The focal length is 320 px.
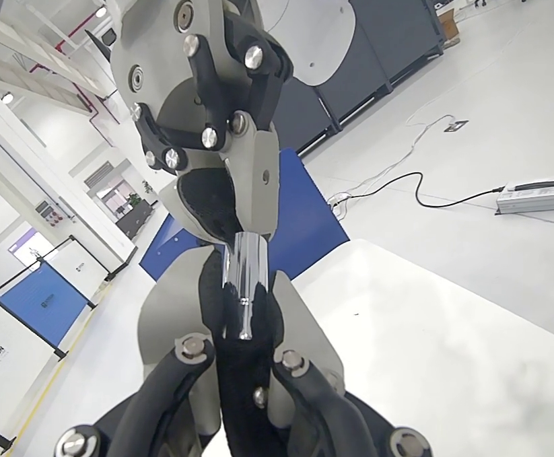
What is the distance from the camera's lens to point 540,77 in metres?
2.283

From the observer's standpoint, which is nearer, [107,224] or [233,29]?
[233,29]

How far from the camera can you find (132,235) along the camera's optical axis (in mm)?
7281

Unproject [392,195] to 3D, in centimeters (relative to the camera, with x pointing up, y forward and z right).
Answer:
(20.0, 213.2, 72.1)

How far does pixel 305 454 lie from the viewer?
0.250 feet

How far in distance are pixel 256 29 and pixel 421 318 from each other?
37.3cm

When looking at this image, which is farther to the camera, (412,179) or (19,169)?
(19,169)

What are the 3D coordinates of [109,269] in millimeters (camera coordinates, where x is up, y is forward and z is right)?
(-799, 6181, -3388)

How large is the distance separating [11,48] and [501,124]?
23.890 ft

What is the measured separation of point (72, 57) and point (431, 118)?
7.952m

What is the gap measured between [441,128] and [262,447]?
110.94 inches

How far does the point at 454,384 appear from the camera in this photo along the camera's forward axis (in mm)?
305

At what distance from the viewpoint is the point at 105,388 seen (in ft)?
7.421

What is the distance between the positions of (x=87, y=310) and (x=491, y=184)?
548.0 cm

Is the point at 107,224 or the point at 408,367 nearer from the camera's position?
the point at 408,367

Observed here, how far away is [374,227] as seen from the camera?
76.78 inches

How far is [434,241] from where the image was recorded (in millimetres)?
1515

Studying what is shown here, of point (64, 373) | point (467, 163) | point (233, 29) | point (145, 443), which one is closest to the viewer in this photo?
point (145, 443)

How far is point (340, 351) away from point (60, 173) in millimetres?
6290

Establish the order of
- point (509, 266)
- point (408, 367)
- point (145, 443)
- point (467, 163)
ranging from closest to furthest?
point (145, 443) → point (408, 367) → point (509, 266) → point (467, 163)

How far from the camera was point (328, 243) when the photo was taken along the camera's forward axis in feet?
2.411

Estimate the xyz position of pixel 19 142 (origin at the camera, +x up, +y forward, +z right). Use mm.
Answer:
(1398, 4836, -4049)

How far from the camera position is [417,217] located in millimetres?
1761
